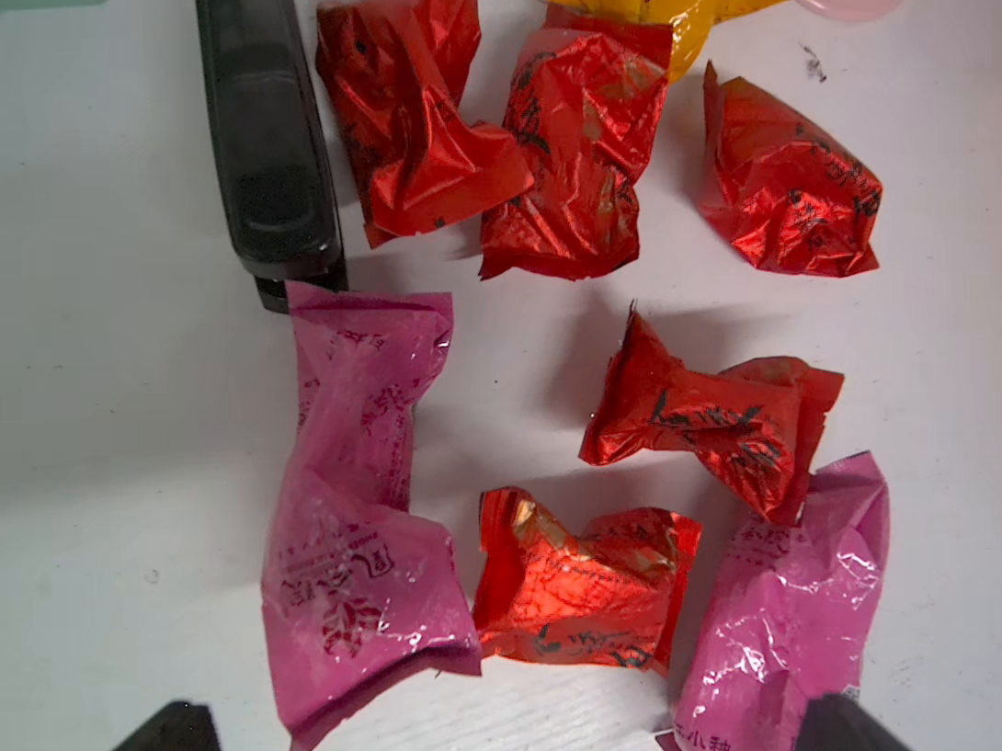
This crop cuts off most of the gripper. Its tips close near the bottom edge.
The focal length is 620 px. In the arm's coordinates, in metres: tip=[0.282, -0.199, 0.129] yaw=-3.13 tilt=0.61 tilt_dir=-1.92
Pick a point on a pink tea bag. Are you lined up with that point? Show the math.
Pink tea bag: pixel (366, 600)
Spot straight below the gripper: (457, 616)
Error right in the picture ≈ -0.022 m
Error up in the picture ≈ 0.006 m
Picture right, in the arm's axes = (cos(yaw), sin(yaw)) = (cos(-3.13), sin(-3.13)) = (-1.000, -0.012)
Picture up, in the arm's axes = (-sin(yaw), cos(yaw)) = (0.012, -1.000)
Move = error right * picture right + error up * picture up = -0.022 * (-1.000, -0.012) + 0.006 * (0.012, -1.000) = (0.022, -0.006) m
New position = tip + move = (0.282, -0.199) + (0.022, -0.006) = (0.304, -0.205) m
Distance to move = sqrt(0.022^2 + (-0.006)^2) = 0.023 m
Lined up (within 0.02 m)? 0.023 >= 0.02, so no
